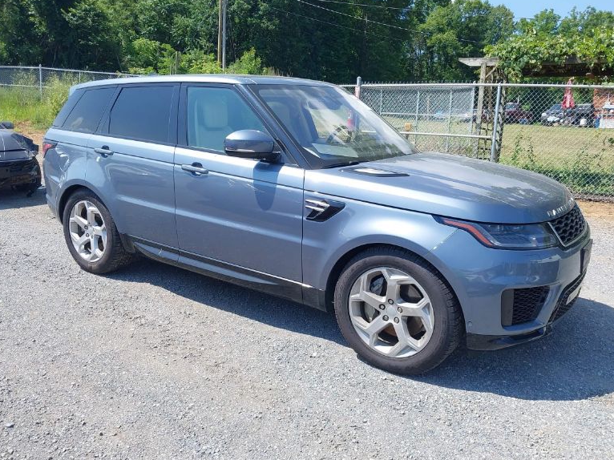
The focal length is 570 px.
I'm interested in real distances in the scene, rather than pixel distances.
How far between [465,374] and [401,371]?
1.43ft

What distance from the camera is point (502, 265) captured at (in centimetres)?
323

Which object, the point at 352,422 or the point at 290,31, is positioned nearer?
the point at 352,422

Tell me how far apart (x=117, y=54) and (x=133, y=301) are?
3798 centimetres

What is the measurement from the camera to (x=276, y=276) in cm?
408

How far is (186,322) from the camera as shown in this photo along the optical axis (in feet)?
14.5

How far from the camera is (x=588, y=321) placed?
447 cm

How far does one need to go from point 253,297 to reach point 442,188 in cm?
210

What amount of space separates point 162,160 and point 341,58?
5217cm

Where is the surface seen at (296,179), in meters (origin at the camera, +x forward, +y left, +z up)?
(3.88, 0.07, 0.34)

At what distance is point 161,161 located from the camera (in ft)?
15.2

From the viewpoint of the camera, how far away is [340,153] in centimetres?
416

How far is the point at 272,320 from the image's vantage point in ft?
14.7

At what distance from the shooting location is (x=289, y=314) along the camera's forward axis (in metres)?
4.61

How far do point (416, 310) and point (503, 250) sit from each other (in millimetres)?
630

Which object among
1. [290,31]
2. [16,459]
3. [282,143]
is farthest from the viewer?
[290,31]

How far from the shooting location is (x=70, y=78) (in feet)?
67.2

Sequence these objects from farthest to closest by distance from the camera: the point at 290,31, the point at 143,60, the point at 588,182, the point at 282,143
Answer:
1. the point at 290,31
2. the point at 143,60
3. the point at 588,182
4. the point at 282,143

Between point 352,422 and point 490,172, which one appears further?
point 490,172

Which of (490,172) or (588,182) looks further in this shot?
(588,182)

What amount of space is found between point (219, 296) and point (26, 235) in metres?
3.24

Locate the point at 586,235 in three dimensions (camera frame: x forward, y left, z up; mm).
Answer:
(3896, -1931, -36)

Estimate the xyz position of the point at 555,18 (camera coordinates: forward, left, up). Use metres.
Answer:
(65.30, -28.69, 24.51)
